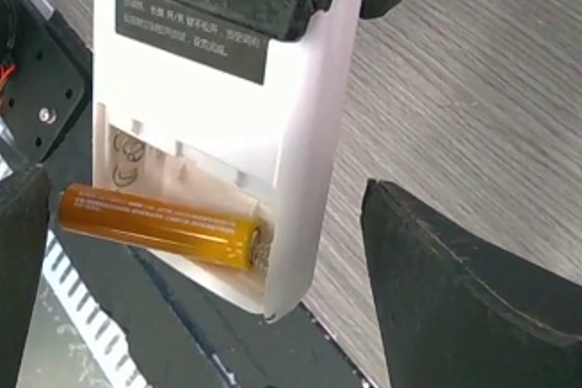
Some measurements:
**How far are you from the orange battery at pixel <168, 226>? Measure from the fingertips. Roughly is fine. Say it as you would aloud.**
Eighteen millimetres.

